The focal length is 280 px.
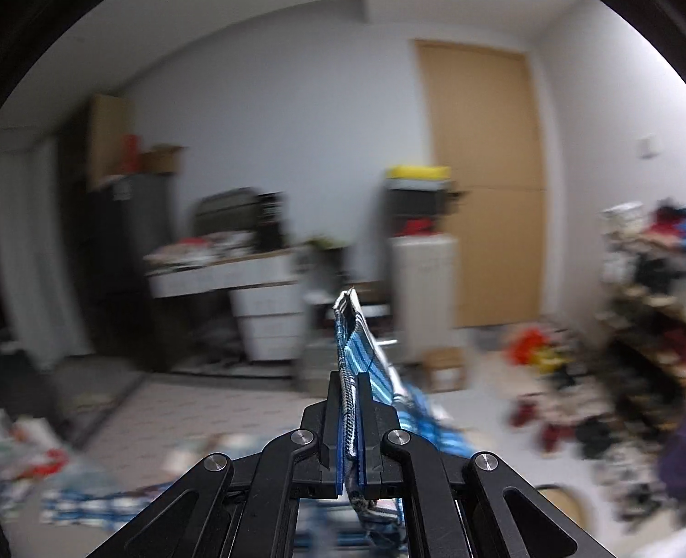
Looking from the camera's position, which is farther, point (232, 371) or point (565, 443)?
point (232, 371)

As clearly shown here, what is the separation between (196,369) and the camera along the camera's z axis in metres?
1.63

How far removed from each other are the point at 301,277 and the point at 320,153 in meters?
0.83

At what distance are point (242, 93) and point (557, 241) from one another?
2.56m

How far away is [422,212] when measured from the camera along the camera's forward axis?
141.6 cm

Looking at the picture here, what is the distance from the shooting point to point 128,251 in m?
1.47

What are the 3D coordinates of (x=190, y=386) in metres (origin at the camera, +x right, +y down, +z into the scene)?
(-0.936, 0.627, 1.448)

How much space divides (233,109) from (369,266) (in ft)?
5.03

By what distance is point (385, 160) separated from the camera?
172.1 cm

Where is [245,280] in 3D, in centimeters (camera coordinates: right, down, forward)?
(-54.1, 0.4, 151.4)

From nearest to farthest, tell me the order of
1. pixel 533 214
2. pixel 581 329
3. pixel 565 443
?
pixel 565 443, pixel 581 329, pixel 533 214

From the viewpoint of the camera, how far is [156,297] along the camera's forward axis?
61.98 inches

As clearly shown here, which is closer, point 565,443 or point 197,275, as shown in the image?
point 565,443

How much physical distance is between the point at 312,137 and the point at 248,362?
1.53 meters

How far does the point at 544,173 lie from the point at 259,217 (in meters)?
2.00

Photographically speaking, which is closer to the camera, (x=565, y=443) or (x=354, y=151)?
(x=565, y=443)

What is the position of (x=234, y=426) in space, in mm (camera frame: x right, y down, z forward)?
(-500, 655, 1088)

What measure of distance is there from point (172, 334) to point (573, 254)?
283.6 centimetres

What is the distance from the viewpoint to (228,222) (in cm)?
174.4

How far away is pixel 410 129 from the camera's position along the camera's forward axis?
65.28 inches

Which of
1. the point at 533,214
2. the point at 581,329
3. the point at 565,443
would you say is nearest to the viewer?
the point at 565,443

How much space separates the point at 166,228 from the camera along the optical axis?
5.834ft

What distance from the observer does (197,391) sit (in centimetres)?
138.3
